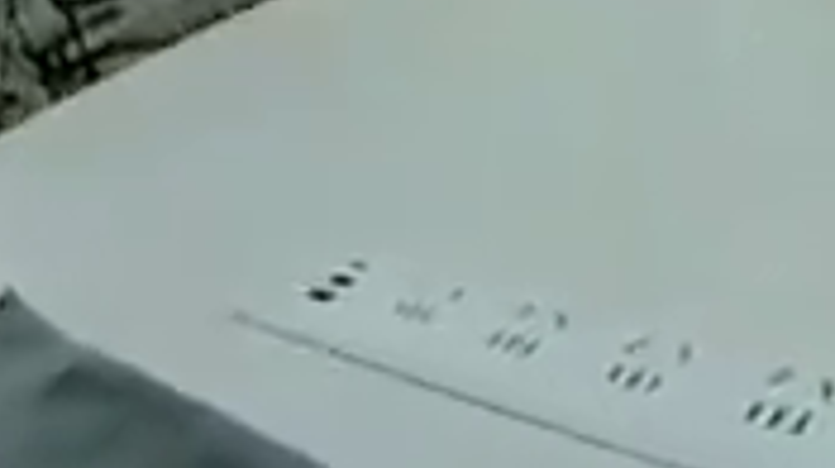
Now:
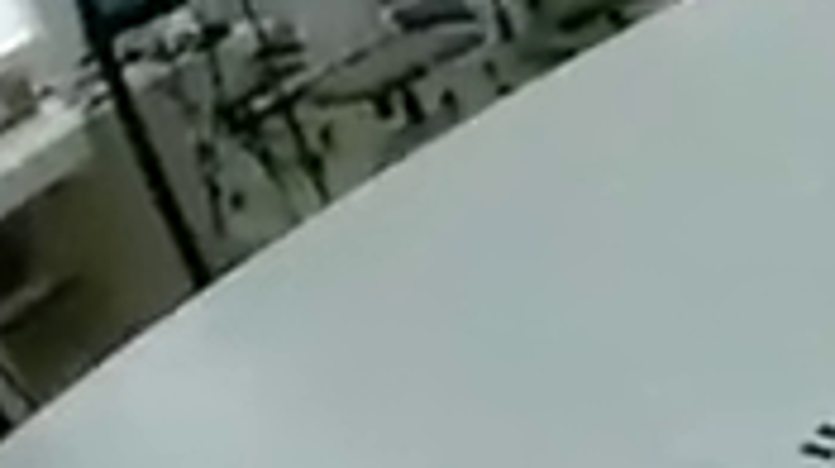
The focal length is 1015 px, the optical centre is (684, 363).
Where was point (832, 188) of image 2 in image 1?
[454, 88]
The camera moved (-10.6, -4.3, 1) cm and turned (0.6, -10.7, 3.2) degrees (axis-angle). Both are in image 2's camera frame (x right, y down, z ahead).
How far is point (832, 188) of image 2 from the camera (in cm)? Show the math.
In image 1: (454, 88)
Lens distortion: too large to triangulate
Estimated depth ≈ 50.3 cm
